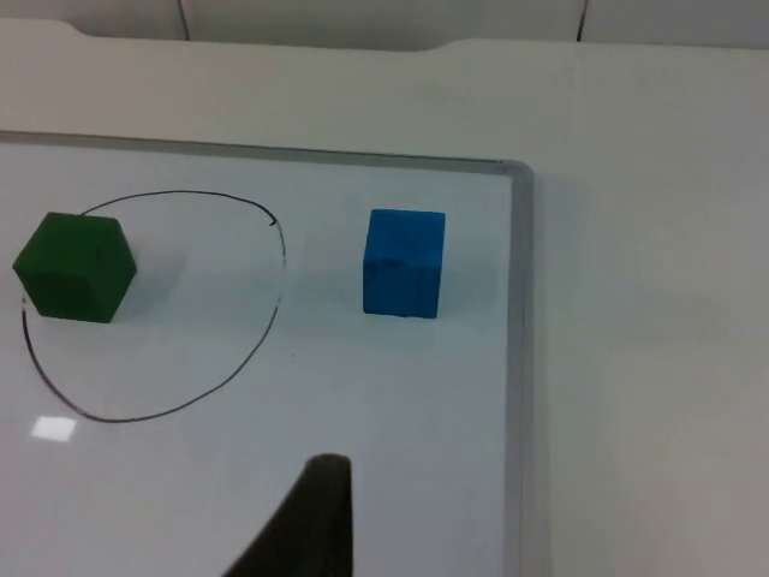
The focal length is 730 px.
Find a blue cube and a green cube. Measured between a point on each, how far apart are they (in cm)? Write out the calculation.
Blue cube: at (404, 243), depth ≈ 45.4 cm
Green cube: at (76, 267), depth ≈ 44.8 cm
Difference in the image plane ≈ 20.0 cm
Depth difference = 45.4 − 44.8 = 0.6 cm
Distance = √(difference in the image plane² + depth difference²) = √(20.0² + 0.6²) = 20.0 cm
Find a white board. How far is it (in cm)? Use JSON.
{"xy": [166, 495], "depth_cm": 40.3}
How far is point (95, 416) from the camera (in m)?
0.437
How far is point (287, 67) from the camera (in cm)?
69.1
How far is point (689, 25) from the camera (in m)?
0.707
